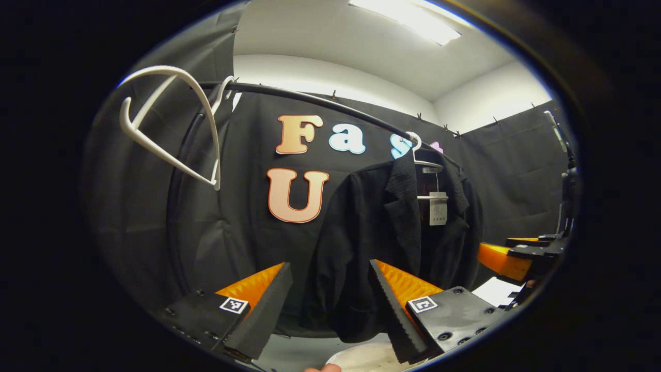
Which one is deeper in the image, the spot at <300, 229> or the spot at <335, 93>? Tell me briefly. The spot at <335, 93>, it's more distant.
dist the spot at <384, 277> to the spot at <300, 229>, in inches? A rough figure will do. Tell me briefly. About 32 inches.
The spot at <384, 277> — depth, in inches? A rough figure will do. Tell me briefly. The camera is 4 inches from the spot at <384, 277>.
